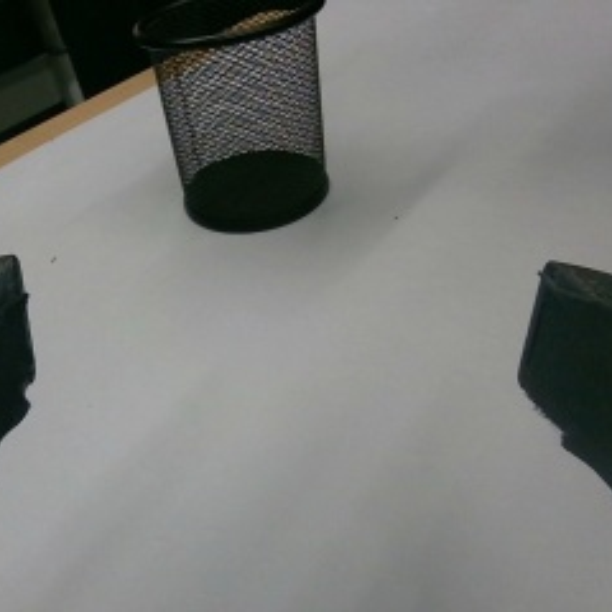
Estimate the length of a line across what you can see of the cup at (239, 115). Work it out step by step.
Actual span ≈ 7.5 cm
Opposite edges: (166, 117), (319, 113)
Apparent span = sqrt((319 - 166)^2 + (117 - 113)^2) = 153 px
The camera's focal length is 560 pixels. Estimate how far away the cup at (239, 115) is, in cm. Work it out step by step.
Depth = focal length * actual span / apparent span = 560 * 7.5 / 153 = 27.5 cm
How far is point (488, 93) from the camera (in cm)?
38.2
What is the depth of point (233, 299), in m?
0.25
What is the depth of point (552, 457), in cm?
17.0
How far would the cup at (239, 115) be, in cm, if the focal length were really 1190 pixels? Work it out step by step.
Depth = focal length * actual span / apparent span = 1190 * 7.5 / 153 = 58.3 cm
